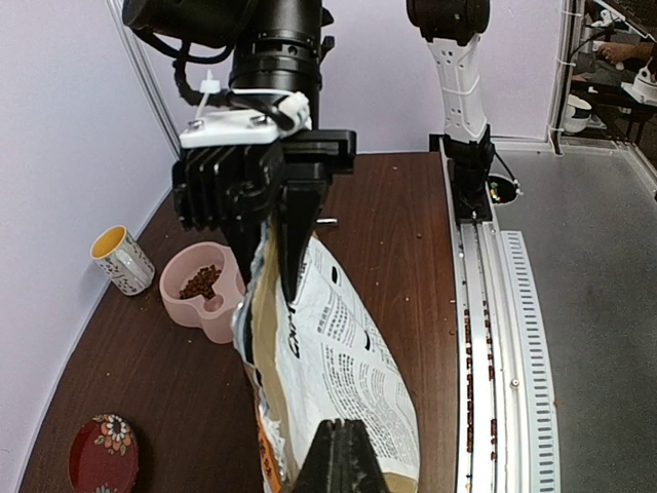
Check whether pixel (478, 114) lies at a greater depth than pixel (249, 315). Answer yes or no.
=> Yes.
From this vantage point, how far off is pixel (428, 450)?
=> It's about 35.6 cm away.
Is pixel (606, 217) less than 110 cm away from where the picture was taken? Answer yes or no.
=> Yes.
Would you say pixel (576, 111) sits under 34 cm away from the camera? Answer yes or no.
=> No.
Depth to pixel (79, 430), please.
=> Somewhere near 40.0 cm.
